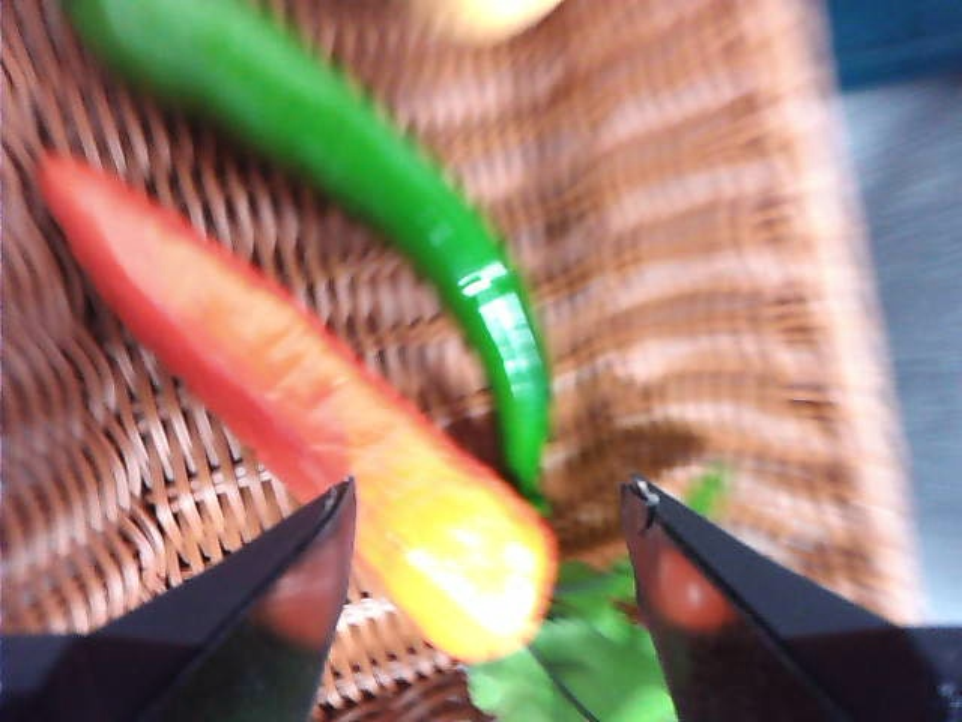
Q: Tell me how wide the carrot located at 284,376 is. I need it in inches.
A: I'd estimate 1.2 in.
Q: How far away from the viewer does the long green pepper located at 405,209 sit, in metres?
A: Maybe 0.155 m.
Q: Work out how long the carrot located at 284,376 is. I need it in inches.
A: I'd say 5.7 in.
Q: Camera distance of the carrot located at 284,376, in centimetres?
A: Estimated at 14.5 cm.
